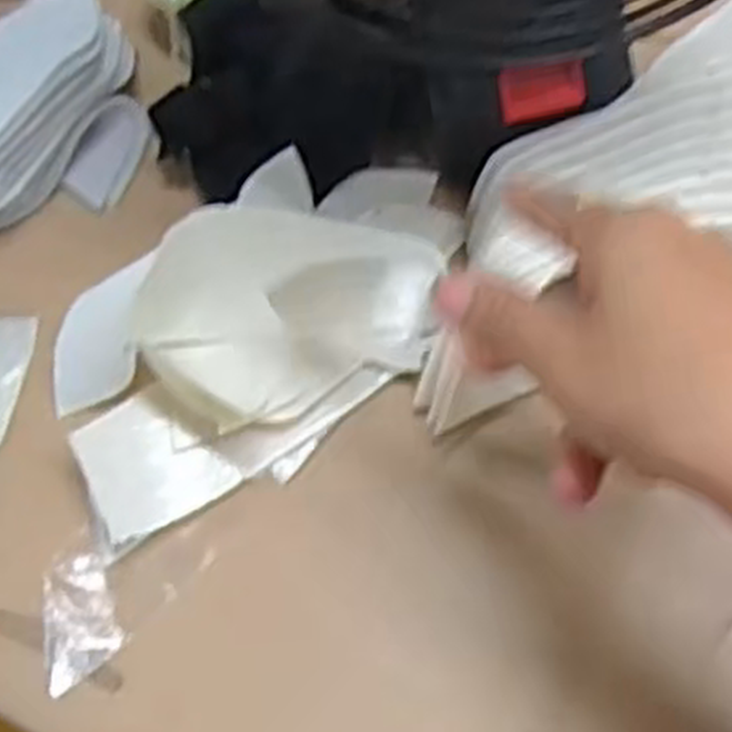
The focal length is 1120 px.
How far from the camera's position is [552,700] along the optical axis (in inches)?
15.06

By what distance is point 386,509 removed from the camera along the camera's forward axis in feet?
1.35

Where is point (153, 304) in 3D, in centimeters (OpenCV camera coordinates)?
(-7.6, -2.1, 39.8)

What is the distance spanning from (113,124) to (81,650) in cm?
22.2

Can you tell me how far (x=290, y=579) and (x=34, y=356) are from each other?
0.14 meters

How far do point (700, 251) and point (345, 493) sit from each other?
0.18 metres

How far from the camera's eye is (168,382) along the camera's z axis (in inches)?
15.88

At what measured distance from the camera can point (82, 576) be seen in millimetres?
406

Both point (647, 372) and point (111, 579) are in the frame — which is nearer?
point (647, 372)

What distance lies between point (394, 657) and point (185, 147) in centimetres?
22.0

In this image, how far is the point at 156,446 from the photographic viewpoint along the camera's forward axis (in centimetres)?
41.1

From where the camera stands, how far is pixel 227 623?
0.40m

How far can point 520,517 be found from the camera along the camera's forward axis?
40.2 centimetres

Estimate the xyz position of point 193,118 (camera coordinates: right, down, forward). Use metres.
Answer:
(-0.070, -0.099, 0.456)

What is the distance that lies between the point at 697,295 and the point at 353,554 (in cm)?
18.3

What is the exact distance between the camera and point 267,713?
1.282 feet

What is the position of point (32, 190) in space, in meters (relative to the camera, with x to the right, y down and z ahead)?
(-0.140, -0.073, 0.472)

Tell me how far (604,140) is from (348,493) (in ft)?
0.53

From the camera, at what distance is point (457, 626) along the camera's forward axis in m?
0.40
